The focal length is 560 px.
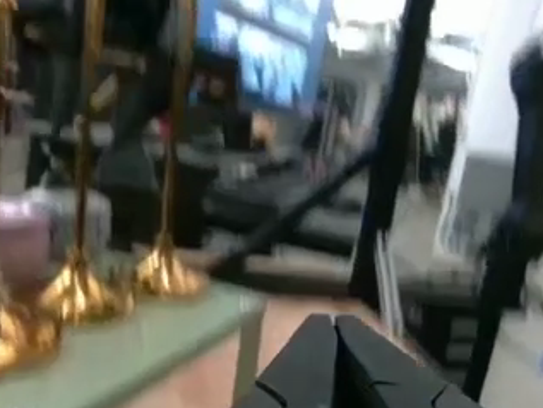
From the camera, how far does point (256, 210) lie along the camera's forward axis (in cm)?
82.2

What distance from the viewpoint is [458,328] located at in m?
0.850

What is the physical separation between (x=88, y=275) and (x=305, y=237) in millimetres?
547

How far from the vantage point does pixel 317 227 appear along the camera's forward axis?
0.833m

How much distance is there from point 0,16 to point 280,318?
0.431 m

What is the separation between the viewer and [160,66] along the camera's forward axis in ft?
1.378

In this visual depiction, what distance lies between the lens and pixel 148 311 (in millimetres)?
304

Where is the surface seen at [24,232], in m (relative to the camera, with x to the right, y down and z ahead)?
(-0.137, 0.016, 0.311)

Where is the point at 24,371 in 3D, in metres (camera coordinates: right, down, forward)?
(-0.103, 0.070, 0.229)

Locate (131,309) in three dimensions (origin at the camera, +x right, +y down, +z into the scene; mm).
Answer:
(-76, 57, 300)

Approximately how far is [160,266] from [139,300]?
2.8cm

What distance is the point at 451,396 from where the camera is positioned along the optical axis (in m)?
0.069

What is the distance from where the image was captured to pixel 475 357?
2.818 feet

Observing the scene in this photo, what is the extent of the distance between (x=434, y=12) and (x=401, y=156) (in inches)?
7.47

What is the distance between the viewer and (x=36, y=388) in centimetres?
21.9

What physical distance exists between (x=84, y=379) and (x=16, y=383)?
0.027m

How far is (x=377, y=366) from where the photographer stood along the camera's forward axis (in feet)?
0.262

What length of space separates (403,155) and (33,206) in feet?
1.814
